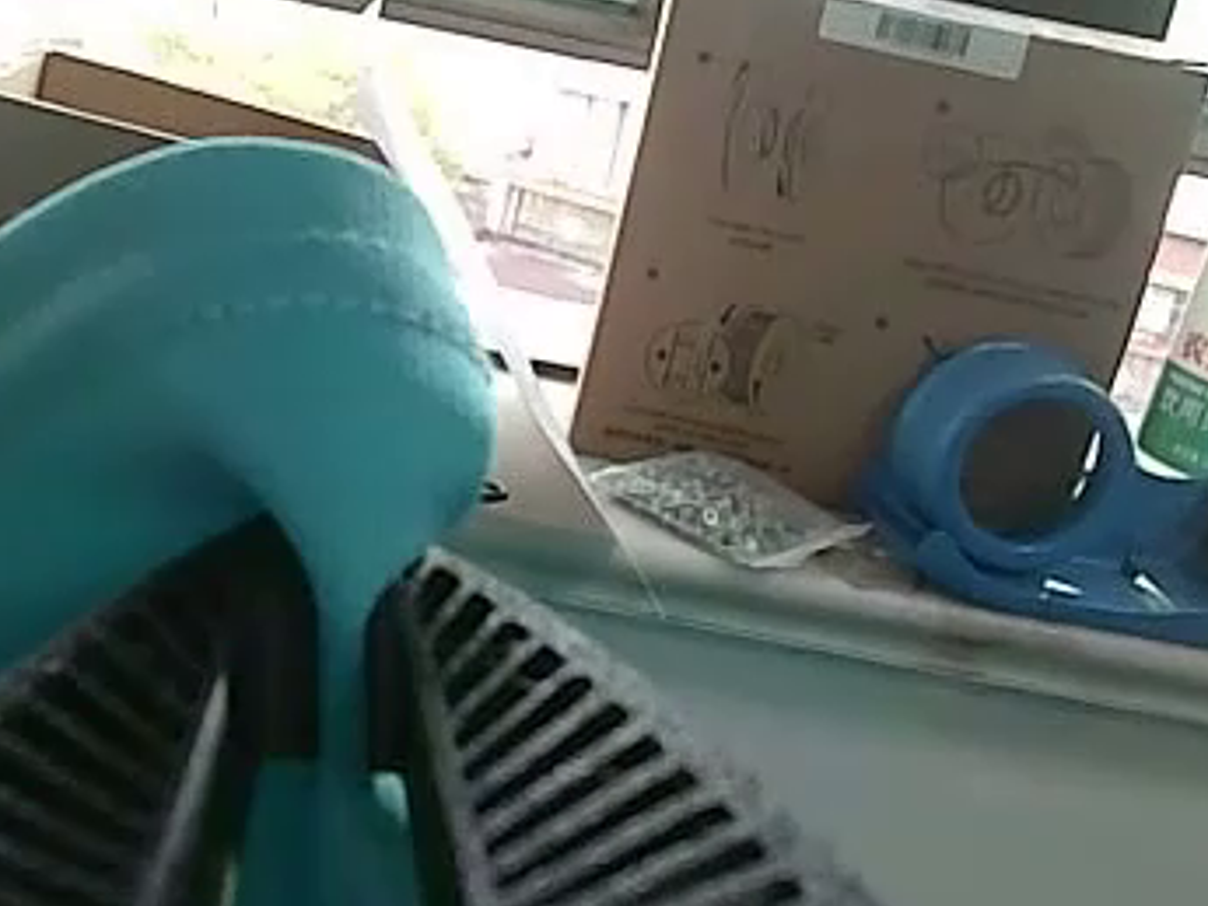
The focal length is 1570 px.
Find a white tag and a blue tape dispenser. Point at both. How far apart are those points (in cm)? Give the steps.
White tag: pixel (985, 50), depth: about 54.2 cm
Blue tape dispenser: pixel (1157, 557), depth: about 58.6 cm
Offset across the image: about 19.7 cm
Depth offset = 58.6 - 54.2 = 4.4 cm
Straight-line distance = sqrt(offset across the image^2 + depth offset^2) = sqrt(19.7^2 + 4.4^2) = 20.2 cm
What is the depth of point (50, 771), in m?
0.099
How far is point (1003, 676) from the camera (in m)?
0.546
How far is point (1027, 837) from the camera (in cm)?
56.6
